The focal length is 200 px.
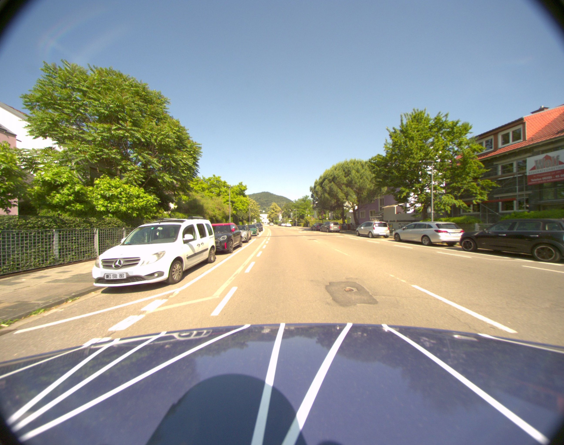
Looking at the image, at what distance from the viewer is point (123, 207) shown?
9.50 metres

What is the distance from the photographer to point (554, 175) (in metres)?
13.4

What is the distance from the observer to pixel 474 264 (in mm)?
7327

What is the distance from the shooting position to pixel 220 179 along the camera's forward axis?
31537mm

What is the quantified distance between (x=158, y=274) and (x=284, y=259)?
204 inches

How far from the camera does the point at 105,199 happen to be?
8852 millimetres

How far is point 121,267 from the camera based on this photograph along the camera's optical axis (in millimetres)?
4396

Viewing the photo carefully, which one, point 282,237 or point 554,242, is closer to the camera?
point 554,242

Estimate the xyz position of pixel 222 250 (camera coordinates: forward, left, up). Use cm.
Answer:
(986, 303, -128)

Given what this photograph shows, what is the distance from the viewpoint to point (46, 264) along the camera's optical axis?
663 centimetres

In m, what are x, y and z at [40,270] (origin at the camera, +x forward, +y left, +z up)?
(6.39, 7.83, -1.47)

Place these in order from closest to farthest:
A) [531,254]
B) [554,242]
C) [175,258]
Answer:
[175,258]
[554,242]
[531,254]

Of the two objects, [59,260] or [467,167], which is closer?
[59,260]

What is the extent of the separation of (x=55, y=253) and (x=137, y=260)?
5.06 meters

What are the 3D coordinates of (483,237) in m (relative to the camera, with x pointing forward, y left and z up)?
(8.91, -9.01, -0.56)

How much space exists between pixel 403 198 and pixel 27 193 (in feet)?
76.1

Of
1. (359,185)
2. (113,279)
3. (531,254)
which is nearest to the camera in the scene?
(113,279)

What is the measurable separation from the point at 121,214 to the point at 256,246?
7.69 metres

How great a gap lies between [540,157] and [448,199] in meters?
6.03

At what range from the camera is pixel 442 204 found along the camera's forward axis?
16.0m

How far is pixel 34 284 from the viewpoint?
5.53 m

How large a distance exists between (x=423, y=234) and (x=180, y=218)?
1637 cm
